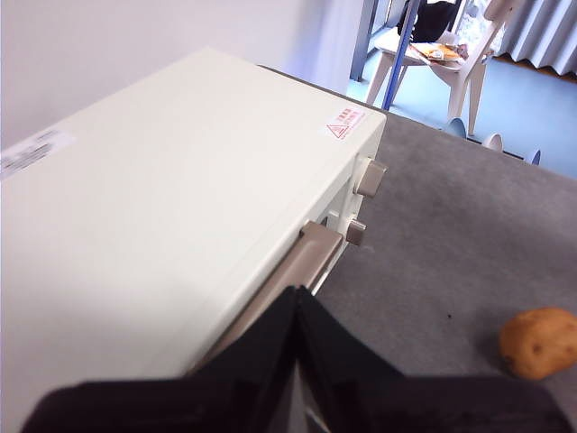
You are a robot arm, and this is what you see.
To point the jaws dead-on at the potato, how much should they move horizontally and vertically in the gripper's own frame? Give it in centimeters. 23.1 cm right, 17.8 cm down
